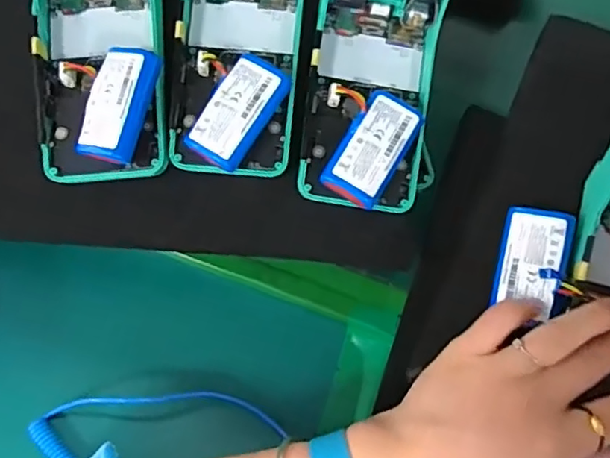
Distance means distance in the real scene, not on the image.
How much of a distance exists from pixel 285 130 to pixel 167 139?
7.3 cm

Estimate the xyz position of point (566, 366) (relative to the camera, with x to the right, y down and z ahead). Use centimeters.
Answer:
(13.1, 6.9, 28.7)

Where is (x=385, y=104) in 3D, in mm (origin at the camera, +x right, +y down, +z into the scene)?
(49, -75, 347)

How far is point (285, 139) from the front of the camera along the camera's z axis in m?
0.355

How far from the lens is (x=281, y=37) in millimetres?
372

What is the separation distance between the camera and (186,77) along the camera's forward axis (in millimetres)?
362

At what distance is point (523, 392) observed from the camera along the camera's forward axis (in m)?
0.287

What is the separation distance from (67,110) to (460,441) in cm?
29.8

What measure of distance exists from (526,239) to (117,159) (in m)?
0.237

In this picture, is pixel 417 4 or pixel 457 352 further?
pixel 417 4

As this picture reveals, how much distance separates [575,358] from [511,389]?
1.38 inches

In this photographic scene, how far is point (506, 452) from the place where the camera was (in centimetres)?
28.0

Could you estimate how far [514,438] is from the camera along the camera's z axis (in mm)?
281

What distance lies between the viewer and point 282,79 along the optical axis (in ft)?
1.117

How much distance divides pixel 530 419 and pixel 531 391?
14 millimetres

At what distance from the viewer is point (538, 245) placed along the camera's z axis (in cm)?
32.0

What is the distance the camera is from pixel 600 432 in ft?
0.906

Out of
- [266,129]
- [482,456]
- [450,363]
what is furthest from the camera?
[266,129]

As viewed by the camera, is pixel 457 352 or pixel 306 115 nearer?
pixel 457 352

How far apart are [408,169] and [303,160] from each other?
0.067 meters

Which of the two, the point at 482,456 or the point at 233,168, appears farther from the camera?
the point at 233,168

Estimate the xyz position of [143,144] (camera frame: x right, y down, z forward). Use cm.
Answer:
(-9.8, -5.1, 34.9)

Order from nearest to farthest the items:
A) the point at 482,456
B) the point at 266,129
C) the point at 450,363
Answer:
1. the point at 482,456
2. the point at 450,363
3. the point at 266,129
